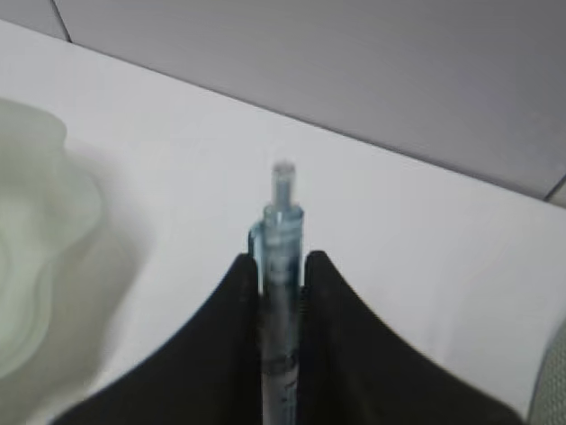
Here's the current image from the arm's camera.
pixel x=58, y=48 depth value: 35.6 cm
direct distance pixel x=313, y=209–pixel x=561, y=154: 14.8 cm
Euclidean pixel x=58, y=48–pixel x=235, y=167: 18.9 cm
pixel x=313, y=209 distance from lens: 28.2 cm
pixel x=235, y=167 z-depth: 29.8 cm
